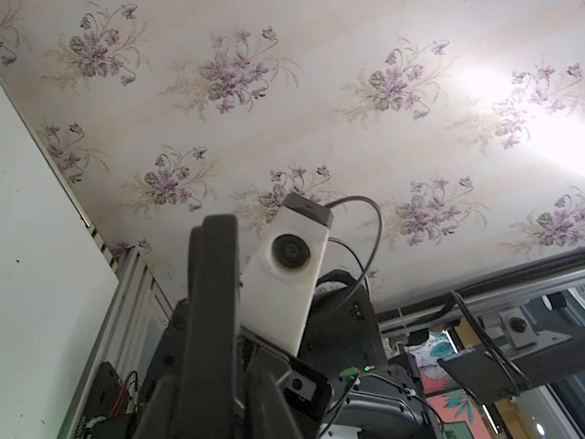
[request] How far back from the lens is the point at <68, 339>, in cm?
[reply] Approximately 54 cm.
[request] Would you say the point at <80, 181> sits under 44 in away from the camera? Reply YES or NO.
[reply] YES.
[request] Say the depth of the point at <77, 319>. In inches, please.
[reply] About 23 in from the camera.
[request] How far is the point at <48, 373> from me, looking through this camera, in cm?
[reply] Around 50 cm.
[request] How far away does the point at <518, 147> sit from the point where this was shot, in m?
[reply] About 0.75 m.
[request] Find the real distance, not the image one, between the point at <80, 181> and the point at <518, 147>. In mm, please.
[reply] Approximately 710 mm.
